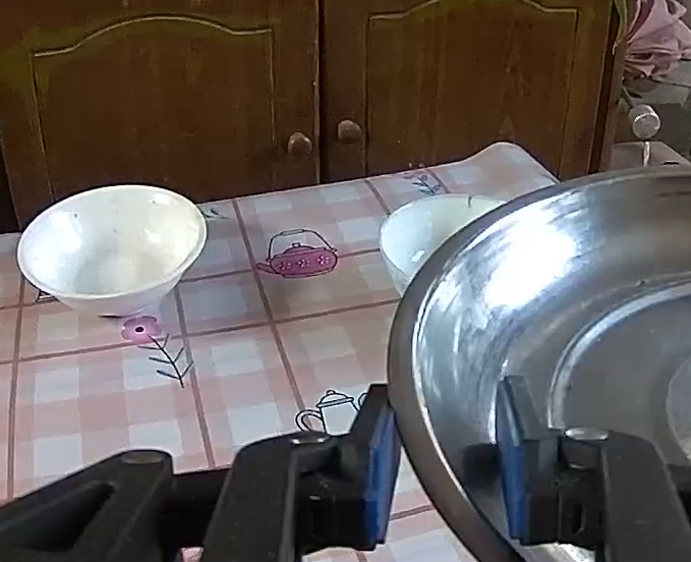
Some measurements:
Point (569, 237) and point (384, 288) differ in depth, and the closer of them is point (569, 237).
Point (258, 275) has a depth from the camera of 0.626 metres.
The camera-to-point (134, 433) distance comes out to 0.483 metres.
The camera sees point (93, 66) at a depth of 0.765 metres.
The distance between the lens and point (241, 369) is 0.536 metres.
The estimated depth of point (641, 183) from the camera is 0.212 metres.
